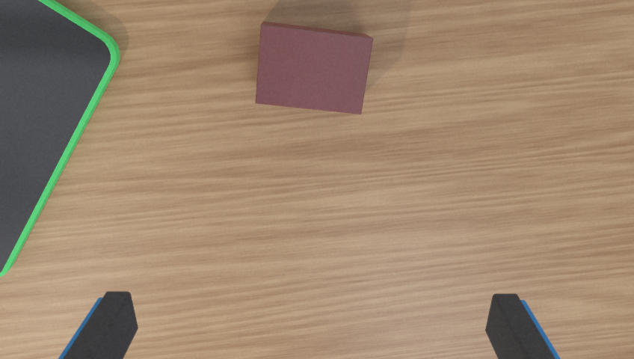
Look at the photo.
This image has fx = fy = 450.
Point <548, 197> and the block @ <312, 67>, which one is more close to the robot fingers?
the block @ <312, 67>
Aligning with point <593, 315>. Lateral correction? Vertical correction (metres)?
0.179 m right / 0.109 m down
Along the approach vector, what's the offset from the TCP to point <593, 315> (metres)?
around 0.120 m
I'm aiming for point <464, 276>: left or right from here?
right
